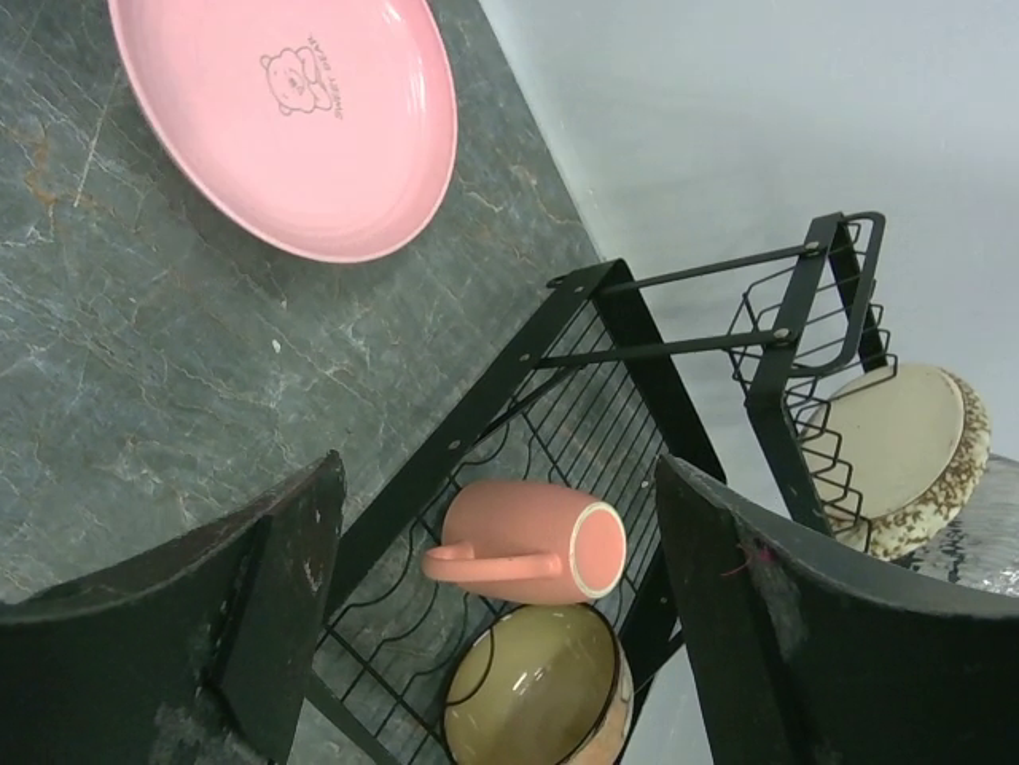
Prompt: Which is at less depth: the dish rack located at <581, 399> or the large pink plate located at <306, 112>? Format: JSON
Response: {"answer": "large pink plate"}

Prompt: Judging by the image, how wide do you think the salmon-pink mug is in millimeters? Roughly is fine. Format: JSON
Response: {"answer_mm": 74}

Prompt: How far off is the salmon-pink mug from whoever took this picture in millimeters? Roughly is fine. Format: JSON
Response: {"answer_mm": 380}

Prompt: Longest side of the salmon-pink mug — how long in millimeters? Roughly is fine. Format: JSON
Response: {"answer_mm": 122}

